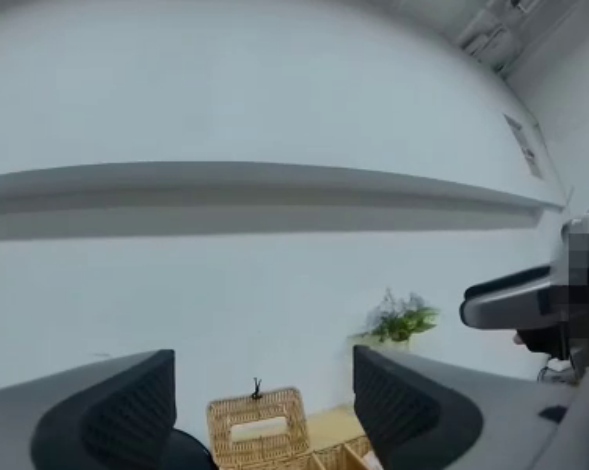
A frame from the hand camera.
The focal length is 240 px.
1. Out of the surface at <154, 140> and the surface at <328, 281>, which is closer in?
The surface at <154, 140>
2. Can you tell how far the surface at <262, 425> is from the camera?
0.355 m
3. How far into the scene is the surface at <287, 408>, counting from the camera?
0.382 m
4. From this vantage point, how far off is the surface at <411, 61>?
1.182 m
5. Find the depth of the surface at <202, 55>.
0.688 m
